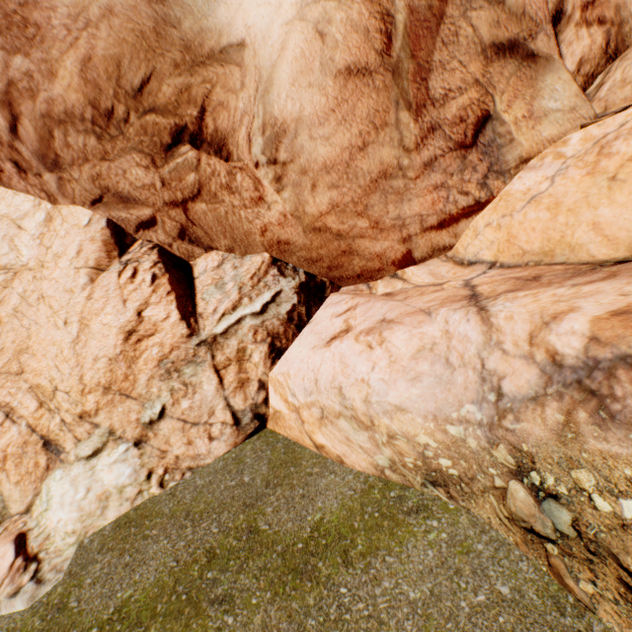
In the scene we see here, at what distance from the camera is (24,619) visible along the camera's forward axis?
4.80 metres

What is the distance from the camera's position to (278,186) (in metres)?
6.96

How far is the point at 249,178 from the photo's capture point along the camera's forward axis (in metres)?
6.97

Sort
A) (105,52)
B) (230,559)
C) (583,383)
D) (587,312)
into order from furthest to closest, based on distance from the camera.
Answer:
(105,52) → (230,559) → (587,312) → (583,383)

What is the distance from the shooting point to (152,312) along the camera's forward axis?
286 inches

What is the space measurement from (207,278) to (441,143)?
6120mm

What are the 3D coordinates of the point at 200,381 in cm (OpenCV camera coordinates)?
(-253, 144, 695)

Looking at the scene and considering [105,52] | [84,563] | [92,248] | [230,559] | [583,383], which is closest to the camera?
[583,383]

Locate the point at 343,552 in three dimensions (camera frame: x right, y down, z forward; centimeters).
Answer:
(39, 341, 456)

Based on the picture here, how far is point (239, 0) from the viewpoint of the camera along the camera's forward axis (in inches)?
247

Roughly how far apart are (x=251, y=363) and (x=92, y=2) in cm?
809

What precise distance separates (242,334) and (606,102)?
1019cm

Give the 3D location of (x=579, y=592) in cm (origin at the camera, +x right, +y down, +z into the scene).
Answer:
(275, 288, 330)

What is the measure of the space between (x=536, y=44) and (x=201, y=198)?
8.51 meters

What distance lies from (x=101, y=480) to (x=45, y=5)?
32.5ft

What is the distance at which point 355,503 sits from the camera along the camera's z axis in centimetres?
518

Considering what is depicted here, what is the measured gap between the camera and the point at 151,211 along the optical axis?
781 centimetres

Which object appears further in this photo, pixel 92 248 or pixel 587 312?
pixel 92 248

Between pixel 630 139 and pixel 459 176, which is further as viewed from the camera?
pixel 459 176

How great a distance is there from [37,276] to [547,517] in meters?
11.2

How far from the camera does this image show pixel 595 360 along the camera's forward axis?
2893mm

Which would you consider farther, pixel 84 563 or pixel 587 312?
pixel 84 563

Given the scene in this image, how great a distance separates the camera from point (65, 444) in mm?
6793
